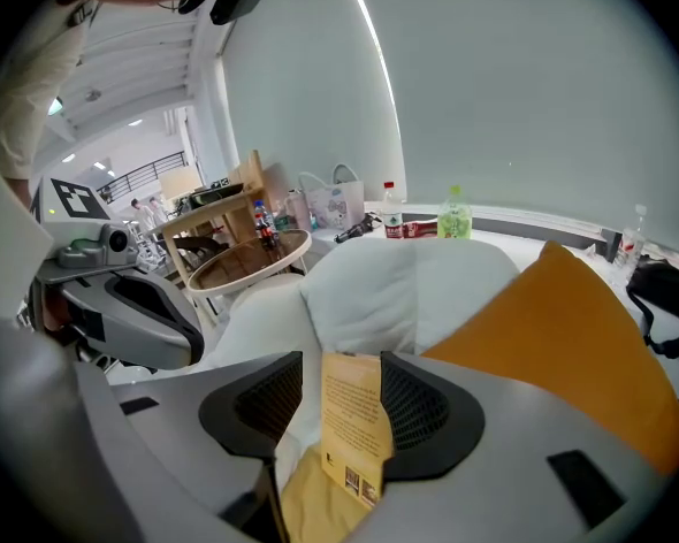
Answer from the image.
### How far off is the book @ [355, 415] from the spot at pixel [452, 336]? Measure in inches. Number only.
7.2

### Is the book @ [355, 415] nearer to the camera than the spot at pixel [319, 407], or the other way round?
book @ [355, 415]

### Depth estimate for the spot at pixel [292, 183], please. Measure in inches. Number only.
46.3

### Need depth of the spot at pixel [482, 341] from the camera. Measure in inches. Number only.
7.6

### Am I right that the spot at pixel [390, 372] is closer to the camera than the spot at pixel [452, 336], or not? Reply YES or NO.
YES

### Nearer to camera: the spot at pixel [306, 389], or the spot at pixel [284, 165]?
spot at pixel [306, 389]

